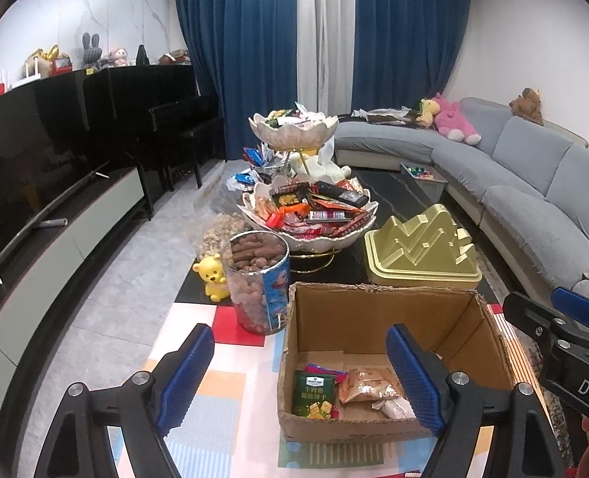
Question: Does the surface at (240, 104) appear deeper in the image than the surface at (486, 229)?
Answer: Yes

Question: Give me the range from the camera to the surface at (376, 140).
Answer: 65.2 inches

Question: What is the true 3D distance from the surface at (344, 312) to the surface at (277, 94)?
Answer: 93.4 inches

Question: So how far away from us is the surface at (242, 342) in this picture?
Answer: 14.9 inches

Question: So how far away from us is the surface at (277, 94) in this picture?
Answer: 84.5 inches

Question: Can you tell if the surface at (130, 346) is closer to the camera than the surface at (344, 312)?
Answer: No

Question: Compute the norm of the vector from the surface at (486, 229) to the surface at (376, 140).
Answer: 38.0 inches

